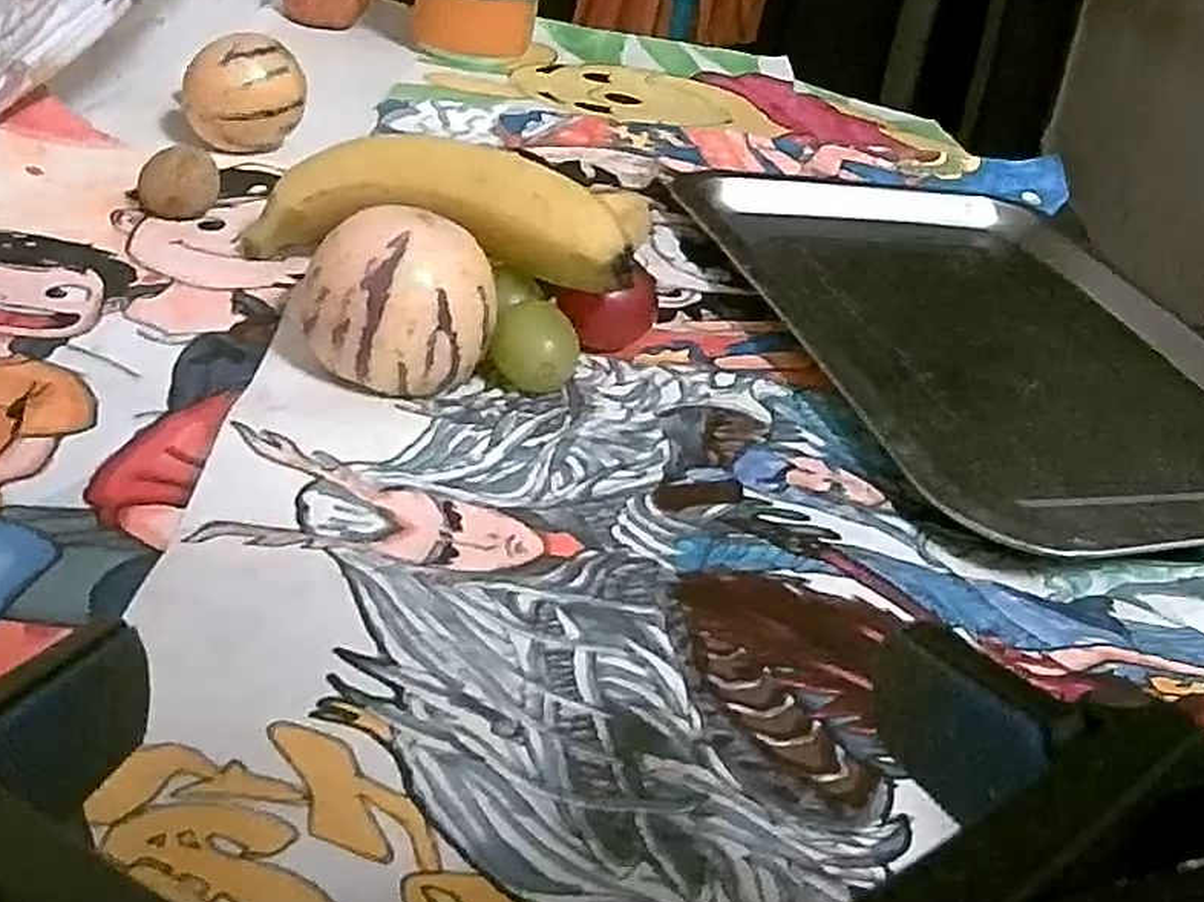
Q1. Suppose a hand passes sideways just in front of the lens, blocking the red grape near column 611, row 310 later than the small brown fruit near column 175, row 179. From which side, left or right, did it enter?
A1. Left.

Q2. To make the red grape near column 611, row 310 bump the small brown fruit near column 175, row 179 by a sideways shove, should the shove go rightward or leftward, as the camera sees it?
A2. Leftward.

